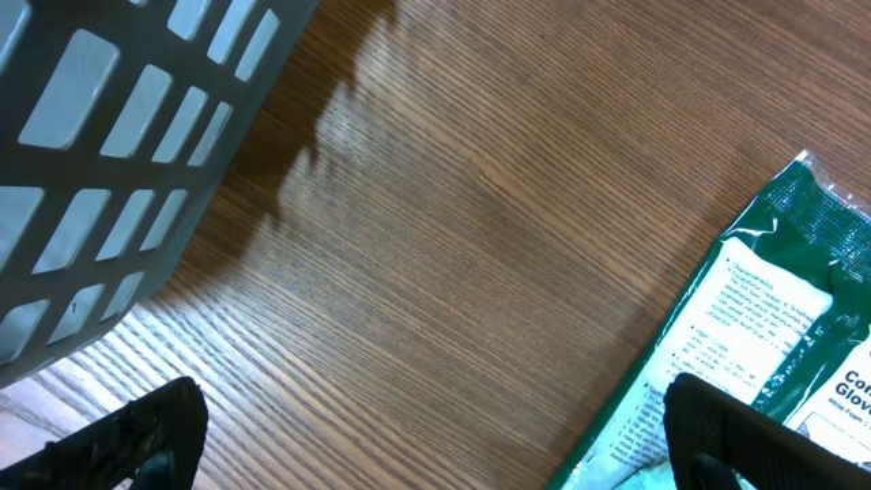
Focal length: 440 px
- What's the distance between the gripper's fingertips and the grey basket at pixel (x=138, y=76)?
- ~121 millimeters
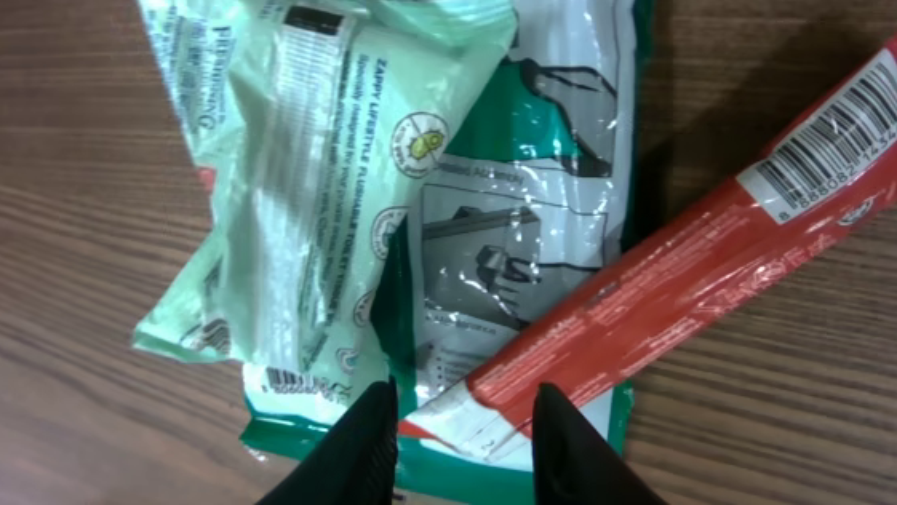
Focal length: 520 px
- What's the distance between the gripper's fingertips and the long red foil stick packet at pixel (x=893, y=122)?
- ~95 millimeters
